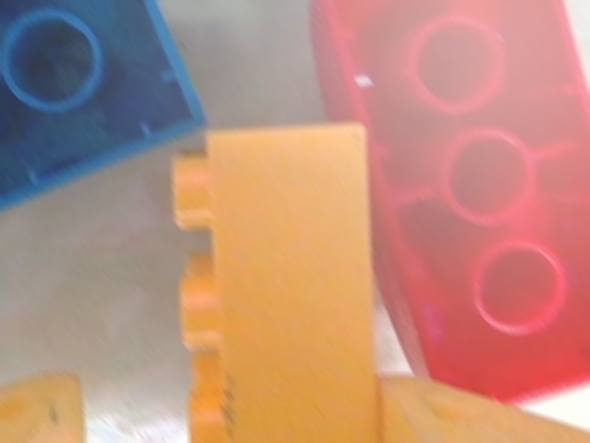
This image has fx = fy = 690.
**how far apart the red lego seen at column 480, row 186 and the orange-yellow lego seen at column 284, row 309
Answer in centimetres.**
3.5 cm

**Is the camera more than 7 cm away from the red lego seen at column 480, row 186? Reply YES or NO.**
YES

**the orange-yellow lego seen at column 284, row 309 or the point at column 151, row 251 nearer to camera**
the orange-yellow lego seen at column 284, row 309

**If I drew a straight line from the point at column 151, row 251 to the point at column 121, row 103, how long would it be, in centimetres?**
2.6 cm

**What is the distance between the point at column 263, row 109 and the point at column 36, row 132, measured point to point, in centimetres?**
3.7 cm

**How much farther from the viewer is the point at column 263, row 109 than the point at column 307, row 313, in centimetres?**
2.7 cm

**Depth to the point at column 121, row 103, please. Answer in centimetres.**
10.2 cm

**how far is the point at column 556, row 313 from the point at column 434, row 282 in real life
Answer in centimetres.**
1.7 cm

